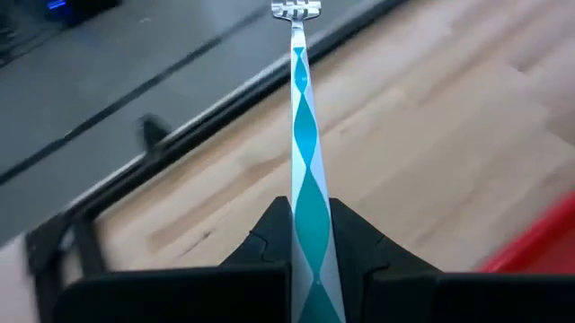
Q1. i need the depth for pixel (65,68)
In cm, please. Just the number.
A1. 200.5

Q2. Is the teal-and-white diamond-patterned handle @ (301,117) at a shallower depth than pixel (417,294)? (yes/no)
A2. No

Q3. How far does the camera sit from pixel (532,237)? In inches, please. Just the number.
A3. 9.5

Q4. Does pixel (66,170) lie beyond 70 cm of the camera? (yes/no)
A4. Yes

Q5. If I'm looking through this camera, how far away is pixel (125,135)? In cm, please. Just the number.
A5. 161.0

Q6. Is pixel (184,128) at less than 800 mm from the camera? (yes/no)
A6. Yes

